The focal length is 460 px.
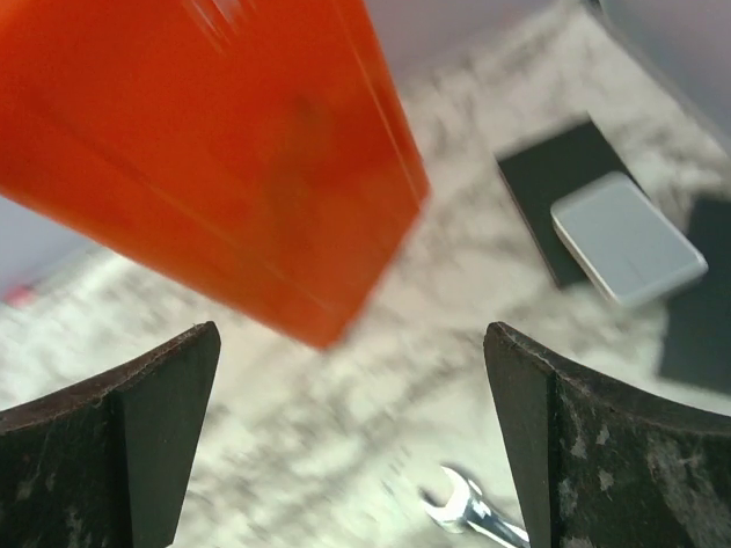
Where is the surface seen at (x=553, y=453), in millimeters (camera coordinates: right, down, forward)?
(40, 38, 95)

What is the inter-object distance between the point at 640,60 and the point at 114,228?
21.11 inches

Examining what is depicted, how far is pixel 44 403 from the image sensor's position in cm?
8.7

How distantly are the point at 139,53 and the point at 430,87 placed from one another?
1.423ft

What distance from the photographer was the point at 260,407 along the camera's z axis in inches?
18.89

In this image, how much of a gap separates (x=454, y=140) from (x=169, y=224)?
36.4 cm

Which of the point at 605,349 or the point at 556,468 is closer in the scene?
the point at 556,468

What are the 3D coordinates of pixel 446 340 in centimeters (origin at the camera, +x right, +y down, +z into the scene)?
(7.7, 6.3, 43.3)

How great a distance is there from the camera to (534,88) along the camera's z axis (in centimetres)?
51.9

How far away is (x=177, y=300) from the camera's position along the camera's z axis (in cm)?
59.5

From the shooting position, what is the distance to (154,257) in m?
0.28

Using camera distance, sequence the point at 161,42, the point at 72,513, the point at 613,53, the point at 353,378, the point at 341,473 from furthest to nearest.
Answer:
the point at 613,53
the point at 353,378
the point at 341,473
the point at 161,42
the point at 72,513

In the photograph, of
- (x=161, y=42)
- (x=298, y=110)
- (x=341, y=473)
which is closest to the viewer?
(x=161, y=42)

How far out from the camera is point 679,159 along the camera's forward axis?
41.9 centimetres

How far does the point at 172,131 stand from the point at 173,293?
0.40 metres

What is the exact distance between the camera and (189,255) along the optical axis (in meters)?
0.29

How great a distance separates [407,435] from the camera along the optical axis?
40.9cm

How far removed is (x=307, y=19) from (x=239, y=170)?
0.349ft

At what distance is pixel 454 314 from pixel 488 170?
168 mm

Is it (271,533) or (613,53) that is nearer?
(271,533)

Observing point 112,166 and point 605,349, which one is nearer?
point 112,166

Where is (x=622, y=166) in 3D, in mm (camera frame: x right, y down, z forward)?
(235, -99, 411)

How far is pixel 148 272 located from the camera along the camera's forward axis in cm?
64.3
